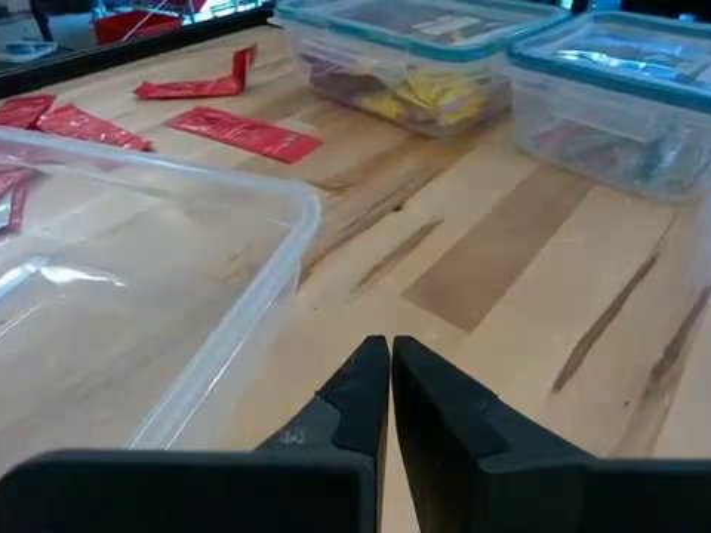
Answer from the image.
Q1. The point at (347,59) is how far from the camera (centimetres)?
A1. Looks like 43.2 centimetres.

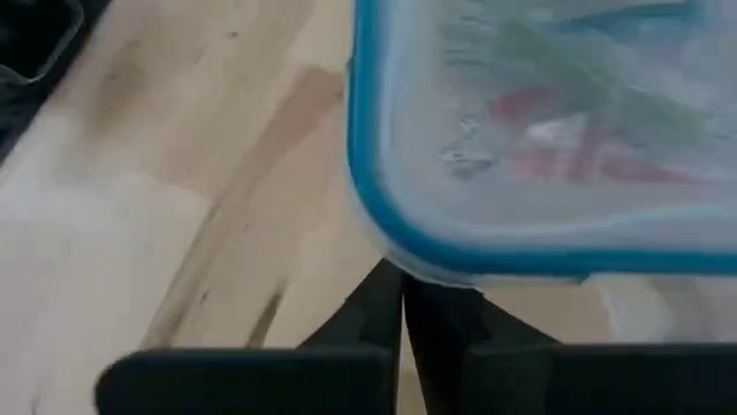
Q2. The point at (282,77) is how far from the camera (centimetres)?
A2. Looks like 16.3 centimetres.

